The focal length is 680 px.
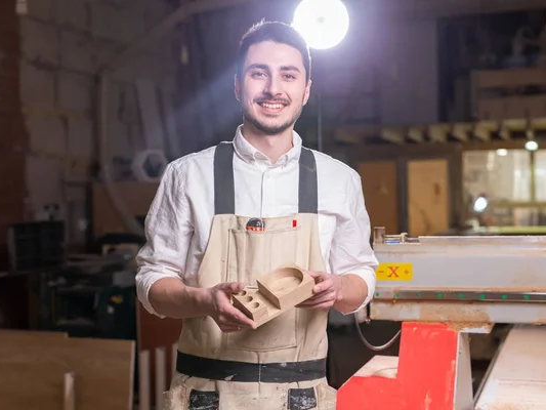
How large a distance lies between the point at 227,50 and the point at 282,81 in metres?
5.75

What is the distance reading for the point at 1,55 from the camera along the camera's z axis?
449 centimetres

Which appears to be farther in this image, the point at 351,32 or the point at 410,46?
the point at 410,46

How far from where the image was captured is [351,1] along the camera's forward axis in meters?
5.24

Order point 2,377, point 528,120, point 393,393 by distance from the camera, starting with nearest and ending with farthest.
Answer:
point 393,393, point 2,377, point 528,120

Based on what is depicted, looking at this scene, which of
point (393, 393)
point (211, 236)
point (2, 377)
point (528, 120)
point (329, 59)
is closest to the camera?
point (211, 236)

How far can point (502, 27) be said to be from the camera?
7.57 meters

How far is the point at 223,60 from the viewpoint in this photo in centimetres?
690

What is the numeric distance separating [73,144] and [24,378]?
8.75 ft

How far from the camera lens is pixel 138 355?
12.0 ft

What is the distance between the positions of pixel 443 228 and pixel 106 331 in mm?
2915

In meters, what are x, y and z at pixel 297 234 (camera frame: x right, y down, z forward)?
(0.05, 0.06, 1.28)

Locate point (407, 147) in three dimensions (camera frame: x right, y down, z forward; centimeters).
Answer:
(114, -49, 577)

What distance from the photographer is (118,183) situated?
17.2 feet

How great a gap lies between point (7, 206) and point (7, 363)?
184 centimetres

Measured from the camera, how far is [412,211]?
556 cm

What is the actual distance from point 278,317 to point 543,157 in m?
5.76

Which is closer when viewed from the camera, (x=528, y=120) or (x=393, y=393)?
(x=393, y=393)

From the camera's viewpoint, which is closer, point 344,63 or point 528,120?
point 528,120

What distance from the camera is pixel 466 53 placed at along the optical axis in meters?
7.29

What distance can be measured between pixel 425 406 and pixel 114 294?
8.42 feet

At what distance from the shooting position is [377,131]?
18.0 ft

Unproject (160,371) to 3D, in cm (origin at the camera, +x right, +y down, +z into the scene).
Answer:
(-55, 81, 333)
